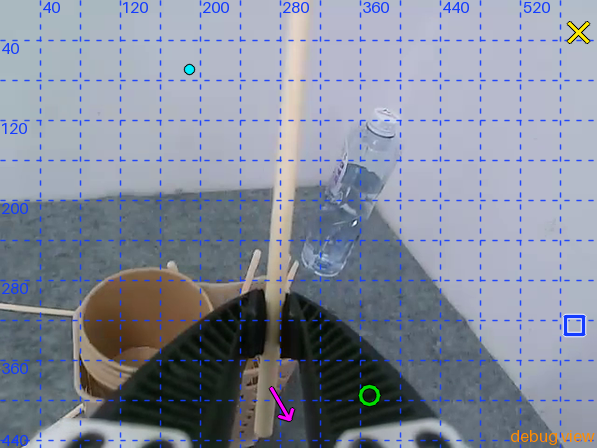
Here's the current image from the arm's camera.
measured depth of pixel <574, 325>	47.0 centimetres.
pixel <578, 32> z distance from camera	43.1 centimetres.
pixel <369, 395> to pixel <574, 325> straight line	48.2 centimetres.
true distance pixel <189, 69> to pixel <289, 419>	40.9 centimetres.
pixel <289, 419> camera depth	41.4 centimetres.
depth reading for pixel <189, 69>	50.9 centimetres.
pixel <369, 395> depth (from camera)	8.8 centimetres.
